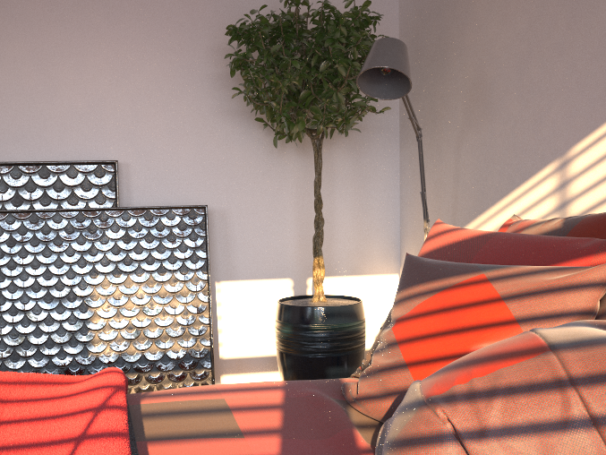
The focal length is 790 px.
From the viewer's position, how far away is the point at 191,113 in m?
4.00

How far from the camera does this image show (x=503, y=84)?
3246mm

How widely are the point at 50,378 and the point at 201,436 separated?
0.64 m

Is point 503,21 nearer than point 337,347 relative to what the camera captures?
Yes

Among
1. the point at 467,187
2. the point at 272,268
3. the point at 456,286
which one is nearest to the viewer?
the point at 456,286

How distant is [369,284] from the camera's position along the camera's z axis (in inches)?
169

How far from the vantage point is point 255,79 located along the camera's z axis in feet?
11.7

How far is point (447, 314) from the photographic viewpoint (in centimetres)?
201

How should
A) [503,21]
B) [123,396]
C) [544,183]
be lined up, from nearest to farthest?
[123,396], [544,183], [503,21]

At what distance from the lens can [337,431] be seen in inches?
71.0

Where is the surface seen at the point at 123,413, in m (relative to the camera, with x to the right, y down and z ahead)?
(-0.38, 0.39, 1.63)

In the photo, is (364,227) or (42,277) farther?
(364,227)

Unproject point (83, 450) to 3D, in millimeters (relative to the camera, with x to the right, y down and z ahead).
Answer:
(-398, 405, 1405)

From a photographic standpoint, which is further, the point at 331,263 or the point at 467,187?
the point at 331,263

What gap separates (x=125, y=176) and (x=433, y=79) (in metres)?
1.58

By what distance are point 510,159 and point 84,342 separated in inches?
81.7

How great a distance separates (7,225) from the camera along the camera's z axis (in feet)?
11.9

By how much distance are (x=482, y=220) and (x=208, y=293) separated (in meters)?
1.34

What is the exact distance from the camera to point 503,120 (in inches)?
128

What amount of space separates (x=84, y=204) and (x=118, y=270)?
1.20 ft

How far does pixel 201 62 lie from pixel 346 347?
160 cm

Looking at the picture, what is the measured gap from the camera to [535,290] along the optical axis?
6.36 ft

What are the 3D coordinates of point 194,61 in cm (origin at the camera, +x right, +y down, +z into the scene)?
(-55, -84, 400)
